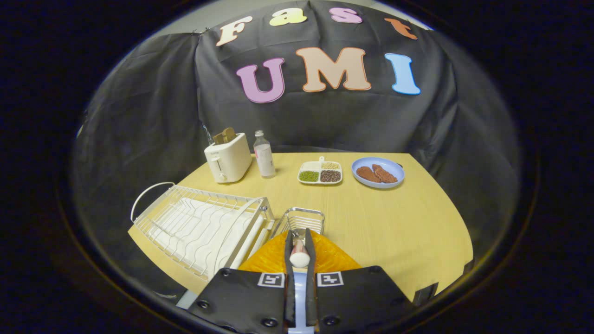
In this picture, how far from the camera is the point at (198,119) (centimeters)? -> 82.0 centimeters
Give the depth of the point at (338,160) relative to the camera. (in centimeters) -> 61.5 centimeters
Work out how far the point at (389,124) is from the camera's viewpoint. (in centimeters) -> 62.9 centimeters
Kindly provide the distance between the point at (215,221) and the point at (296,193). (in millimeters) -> 268 millimeters
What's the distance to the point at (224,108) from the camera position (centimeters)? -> 80.6 centimeters
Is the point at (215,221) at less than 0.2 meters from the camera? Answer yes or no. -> No
